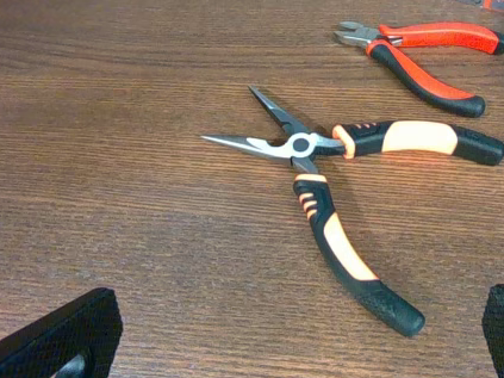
Distance of the orange-and-black long-nose pliers at (364, 138) from the gripper fingertips in m?
0.129 m
